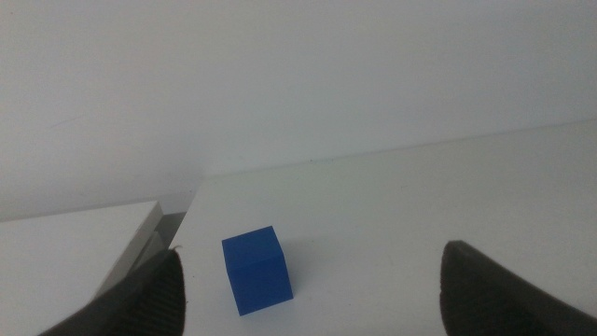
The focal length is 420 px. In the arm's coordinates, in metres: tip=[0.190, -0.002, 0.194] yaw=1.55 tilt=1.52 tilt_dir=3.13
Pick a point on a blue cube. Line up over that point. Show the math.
Blue cube: pixel (254, 255)
Where the gripper would land: below the picture
Offset right in the picture ~ -0.064 m
Offset up in the picture ~ 0.207 m
Picture right, in the arm's axes = (cos(yaw), sin(yaw)) = (cos(1.55), sin(1.55)) = (0.021, 1.000)
Picture up, in the arm's axes = (-sin(yaw), cos(yaw)) = (-1.000, 0.021)
Move = offset right * picture right + offset up * picture up = -0.064 * (0.021, 1.000) + 0.207 * (-1.000, 0.021) = (-0.208, -0.060) m
New position = tip + move = (0.190, -0.002) + (-0.208, -0.060) = (-0.018, -0.062) m
Distance to move = sqrt((-0.208)**2 + (-0.060)**2) = 0.216 m
Lined up already (within 0.02 m)? 0.216 >= 0.02, so no
